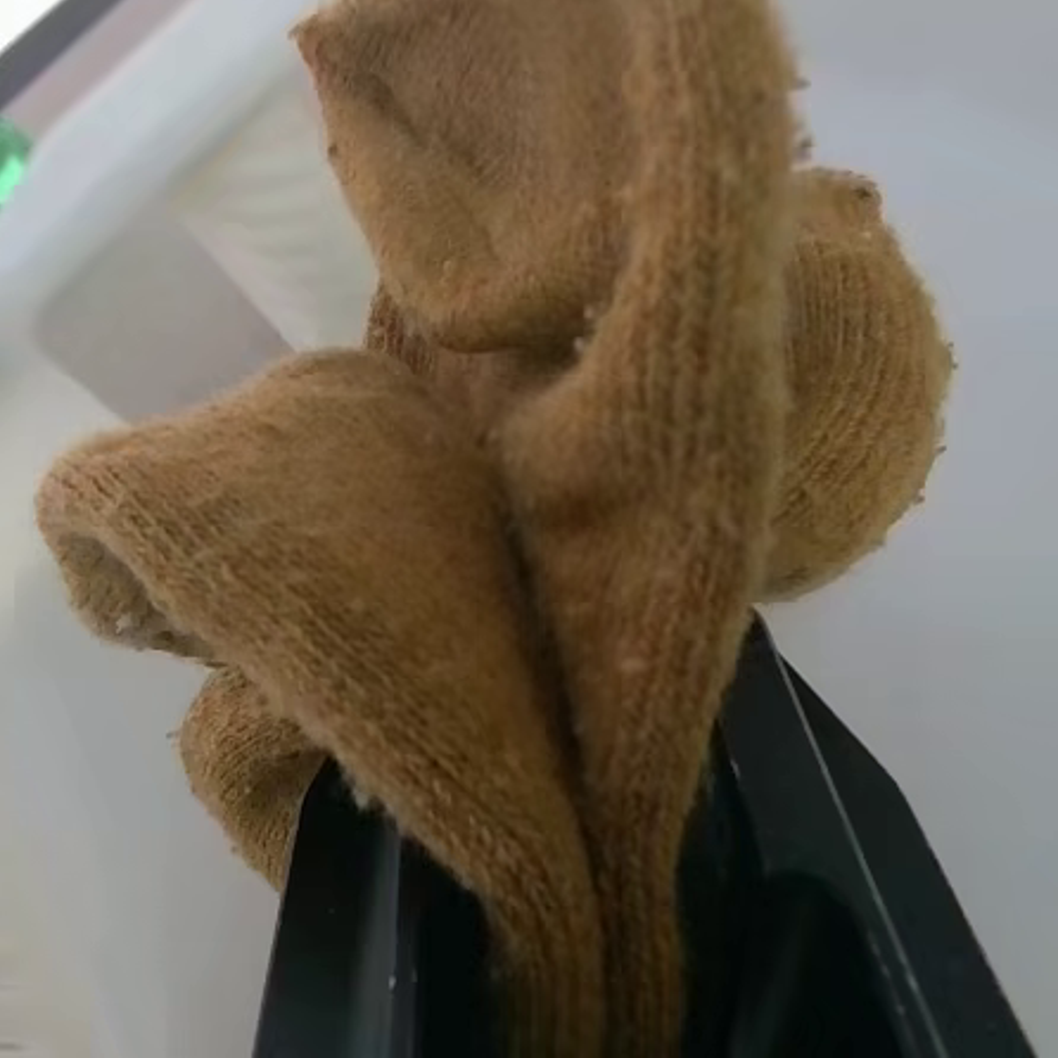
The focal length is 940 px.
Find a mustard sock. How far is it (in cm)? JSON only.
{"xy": [591, 466], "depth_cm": 5.9}
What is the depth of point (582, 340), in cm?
6.7
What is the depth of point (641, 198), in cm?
5.5
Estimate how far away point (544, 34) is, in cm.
6.2
